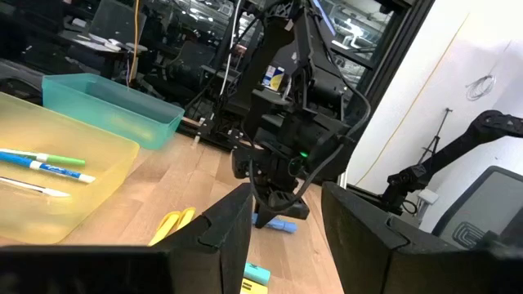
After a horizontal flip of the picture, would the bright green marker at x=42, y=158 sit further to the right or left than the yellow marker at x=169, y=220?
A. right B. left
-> A
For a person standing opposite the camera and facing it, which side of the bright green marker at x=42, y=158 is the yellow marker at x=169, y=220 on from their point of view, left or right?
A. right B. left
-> B
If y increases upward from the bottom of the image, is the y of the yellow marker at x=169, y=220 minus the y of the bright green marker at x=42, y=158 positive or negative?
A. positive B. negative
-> B
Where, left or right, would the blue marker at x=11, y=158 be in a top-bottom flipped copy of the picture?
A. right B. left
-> B
